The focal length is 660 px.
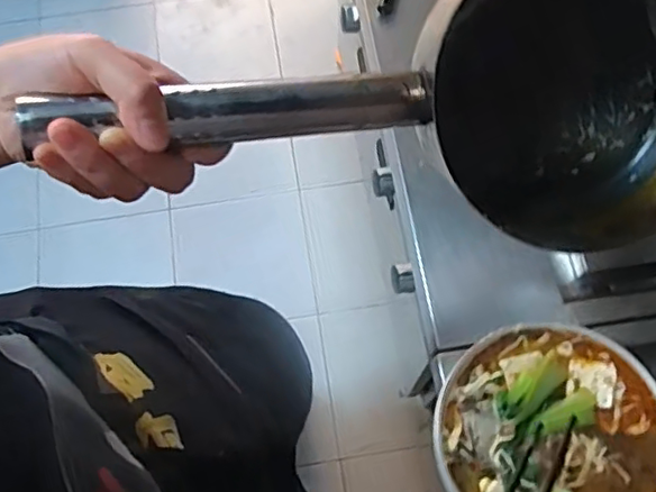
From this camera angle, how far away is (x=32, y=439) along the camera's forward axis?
0.858ft

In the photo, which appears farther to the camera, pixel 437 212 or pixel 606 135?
pixel 437 212

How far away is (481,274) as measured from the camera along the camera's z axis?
25.22 inches

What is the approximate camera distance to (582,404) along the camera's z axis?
0.50 metres

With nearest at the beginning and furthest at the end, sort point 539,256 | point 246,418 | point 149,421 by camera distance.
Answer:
point 149,421 < point 246,418 < point 539,256

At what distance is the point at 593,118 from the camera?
441 mm

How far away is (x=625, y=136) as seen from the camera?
0.45 metres

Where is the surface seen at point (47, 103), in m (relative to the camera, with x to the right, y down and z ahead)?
(-0.126, -0.064, 0.298)

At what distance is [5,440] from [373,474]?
1.14m

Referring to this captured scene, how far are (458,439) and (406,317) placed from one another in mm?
912

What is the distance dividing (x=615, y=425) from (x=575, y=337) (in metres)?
0.07

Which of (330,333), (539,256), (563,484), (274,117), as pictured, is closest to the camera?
(274,117)

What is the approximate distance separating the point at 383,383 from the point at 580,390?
88.5 centimetres

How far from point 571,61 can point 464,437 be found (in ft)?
0.92

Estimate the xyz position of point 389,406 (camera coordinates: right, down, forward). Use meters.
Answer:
(0.126, 0.327, 1.352)

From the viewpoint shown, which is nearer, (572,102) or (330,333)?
(572,102)

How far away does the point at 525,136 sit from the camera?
0.44 m

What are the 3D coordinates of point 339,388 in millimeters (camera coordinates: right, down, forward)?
(25, 294, 1371)

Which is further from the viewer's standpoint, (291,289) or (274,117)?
(291,289)

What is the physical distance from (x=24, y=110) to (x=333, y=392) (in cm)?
114.4

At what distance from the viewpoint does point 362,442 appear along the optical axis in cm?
133.1

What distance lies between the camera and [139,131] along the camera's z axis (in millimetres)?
298

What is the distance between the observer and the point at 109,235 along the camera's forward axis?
1497mm
